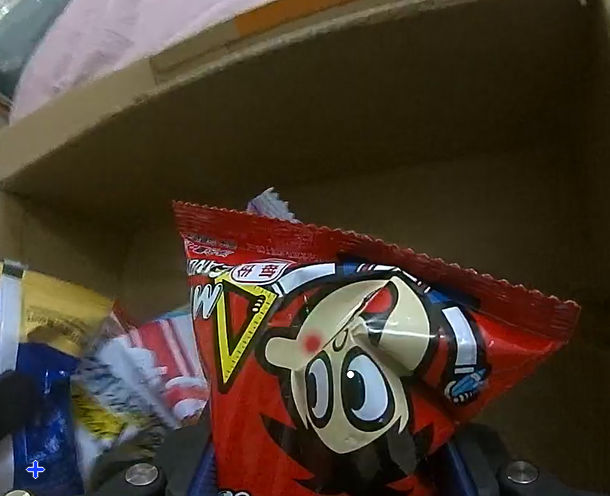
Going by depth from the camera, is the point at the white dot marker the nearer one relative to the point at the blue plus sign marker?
Yes.
